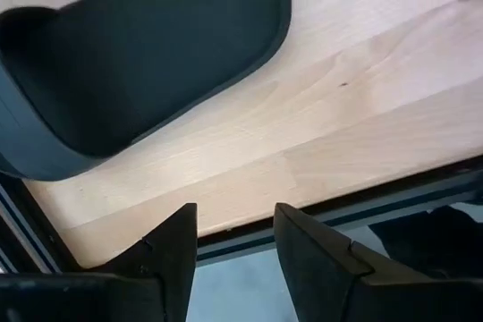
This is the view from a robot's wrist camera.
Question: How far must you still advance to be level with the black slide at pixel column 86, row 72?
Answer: 94 millimeters

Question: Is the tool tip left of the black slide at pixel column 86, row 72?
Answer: no

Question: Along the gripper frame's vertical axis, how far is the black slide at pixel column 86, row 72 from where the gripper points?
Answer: up by 48 millimeters

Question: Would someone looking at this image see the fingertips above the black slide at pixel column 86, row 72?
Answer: no

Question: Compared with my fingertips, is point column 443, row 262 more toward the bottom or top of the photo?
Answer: bottom

